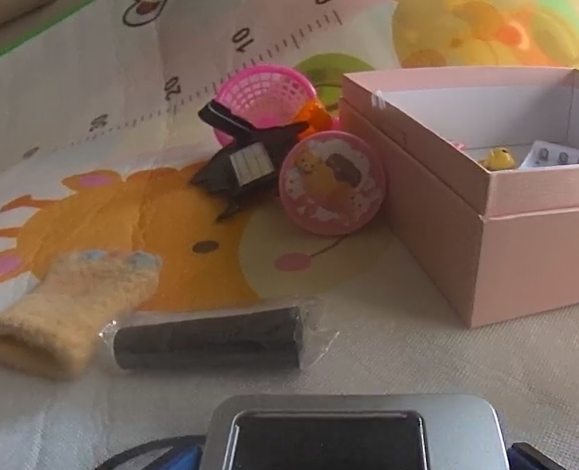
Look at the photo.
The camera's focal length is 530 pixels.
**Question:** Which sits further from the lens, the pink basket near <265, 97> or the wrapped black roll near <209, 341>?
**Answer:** The pink basket

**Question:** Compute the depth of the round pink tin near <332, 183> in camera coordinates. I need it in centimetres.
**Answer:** About 27.6 centimetres

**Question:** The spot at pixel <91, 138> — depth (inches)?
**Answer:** About 22.4 inches

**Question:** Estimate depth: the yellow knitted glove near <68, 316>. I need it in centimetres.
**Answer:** About 20.4 centimetres

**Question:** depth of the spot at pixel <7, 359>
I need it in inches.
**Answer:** About 8.1 inches

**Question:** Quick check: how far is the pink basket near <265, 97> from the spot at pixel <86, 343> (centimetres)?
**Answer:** About 26.5 centimetres

